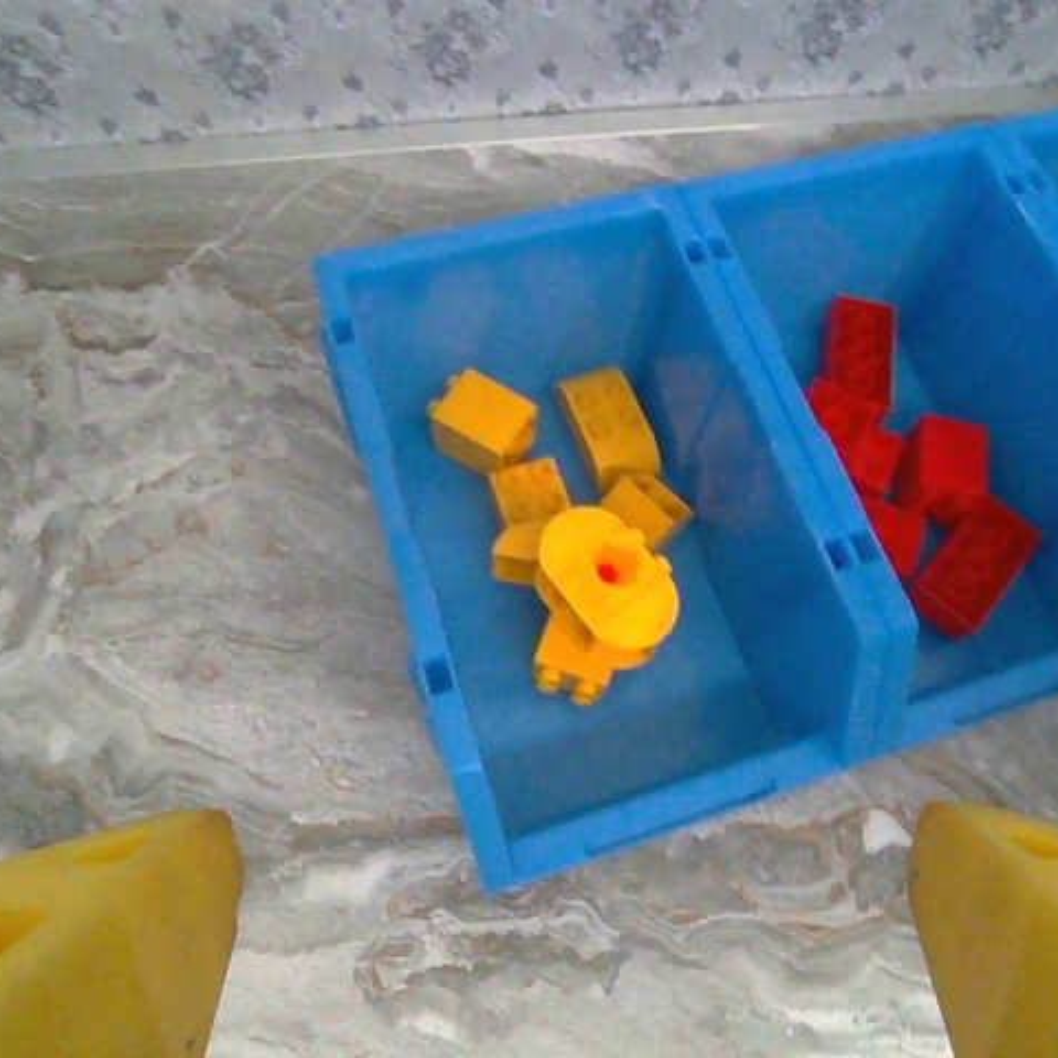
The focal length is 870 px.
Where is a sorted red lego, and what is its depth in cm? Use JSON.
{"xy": [986, 549], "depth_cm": 40.2}
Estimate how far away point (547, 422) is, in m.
0.43
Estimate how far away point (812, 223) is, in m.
0.39
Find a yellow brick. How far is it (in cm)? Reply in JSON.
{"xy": [483, 419], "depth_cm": 39.7}
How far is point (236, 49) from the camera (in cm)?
47.1
